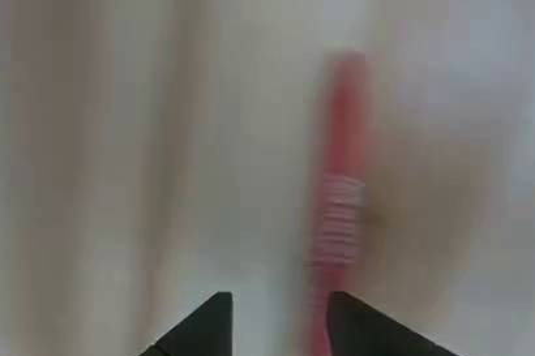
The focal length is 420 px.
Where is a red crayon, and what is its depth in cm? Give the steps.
Position in the image: (336, 260)
Edges: (313, 215), (361, 220)
Size in pixels = sqrt((361 - 313)^2 + (220 - 215)^2) = 48 px
Actual size: about 1.3 cm
Depth = focal length * actual size / size in pixels = 420 * 1.3 / 48 = 11.4 cm
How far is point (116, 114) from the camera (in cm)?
10.7
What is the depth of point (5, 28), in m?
0.101
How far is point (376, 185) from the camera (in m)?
0.107
